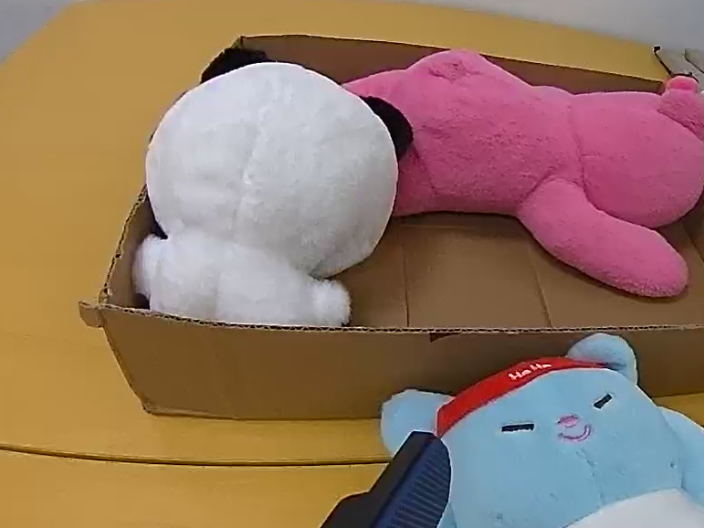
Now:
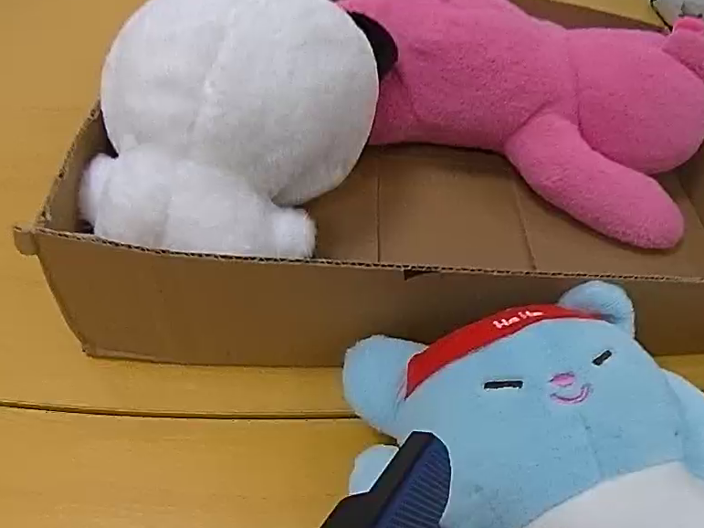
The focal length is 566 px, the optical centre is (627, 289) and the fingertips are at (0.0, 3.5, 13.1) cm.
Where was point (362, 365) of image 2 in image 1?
[397, 416]
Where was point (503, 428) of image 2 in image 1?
[519, 465]
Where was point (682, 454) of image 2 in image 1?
[679, 483]
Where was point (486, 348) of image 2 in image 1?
[502, 397]
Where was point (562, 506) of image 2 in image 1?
out of view
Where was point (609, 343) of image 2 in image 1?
[610, 389]
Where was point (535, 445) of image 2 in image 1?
[547, 479]
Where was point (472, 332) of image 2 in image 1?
[491, 383]
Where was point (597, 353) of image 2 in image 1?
[598, 397]
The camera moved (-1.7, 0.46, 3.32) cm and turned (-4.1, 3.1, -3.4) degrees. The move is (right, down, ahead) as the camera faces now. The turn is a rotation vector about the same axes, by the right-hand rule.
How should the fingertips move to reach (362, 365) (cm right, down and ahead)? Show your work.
Same point in image 1: (397, 416)
Lens distortion: too large to triangulate
Estimated depth ≈ 22.1 cm
Right of the camera ≈ -11.3 cm
Down from the camera ≈ 3.3 cm
From the fingertips = (right, down, depth) - fingertips = (-11.3, 3.3, 22.1) - (0.0, 3.5, 13.1) = (-11.3, -0.2, 9.0) cm
Is that point where the fingertips would close? no
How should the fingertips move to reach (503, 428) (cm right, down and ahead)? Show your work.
Same point in image 1: (519, 465)
Lens distortion: too large to triangulate
Estimated depth ≈ 19.0 cm
Right of the camera ≈ -4.3 cm
Down from the camera ≈ 4.9 cm
From the fingertips = (right, down, depth) - fingertips = (-4.3, 4.9, 19.0) - (0.0, 3.5, 13.1) = (-4.3, 1.4, 5.9) cm
Is that point where the fingertips would close? no
